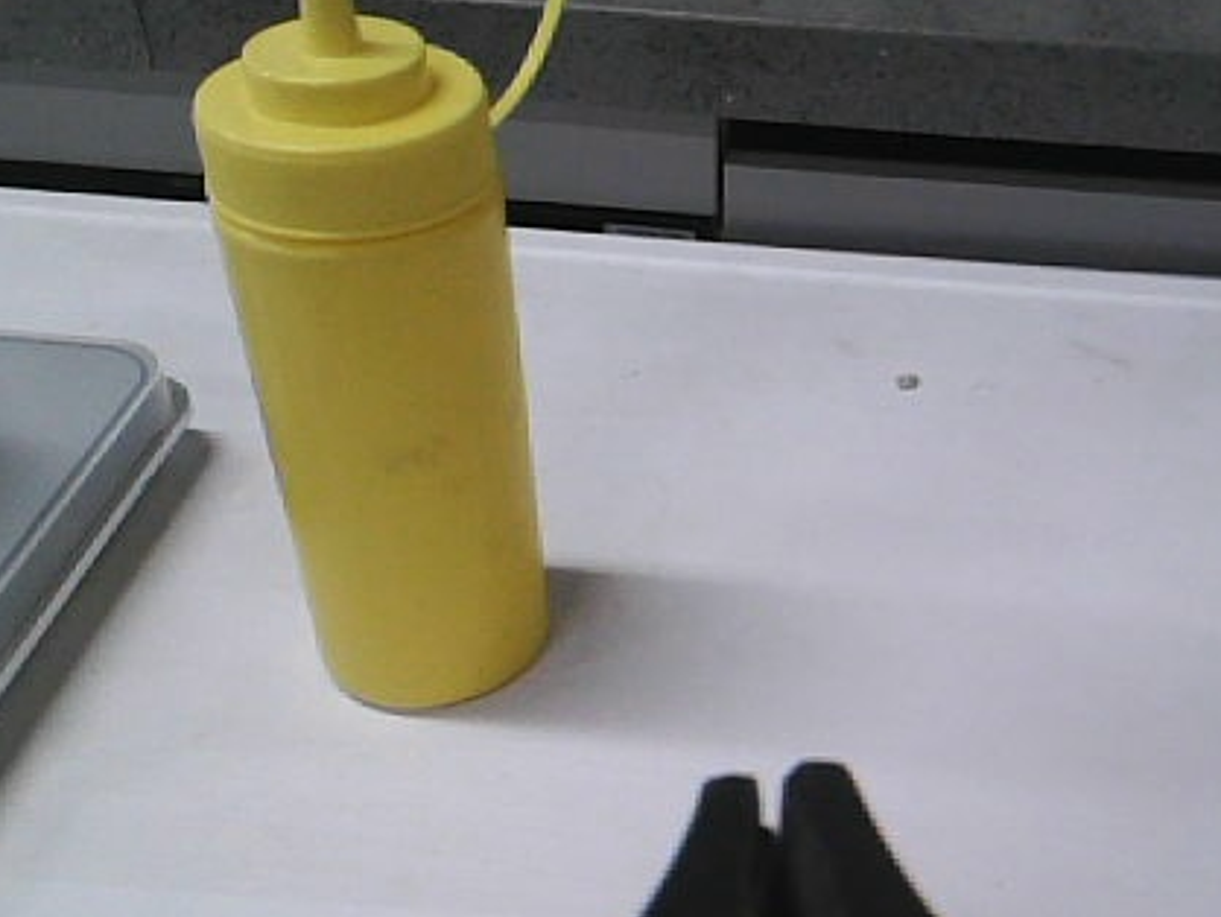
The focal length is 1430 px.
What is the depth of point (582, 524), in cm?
45.3
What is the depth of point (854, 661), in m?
0.409
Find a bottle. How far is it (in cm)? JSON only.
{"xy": [346, 135], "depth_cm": 29.1}
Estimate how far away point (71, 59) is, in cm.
56.7
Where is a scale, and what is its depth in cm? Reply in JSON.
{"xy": [33, 436], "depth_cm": 41.9}
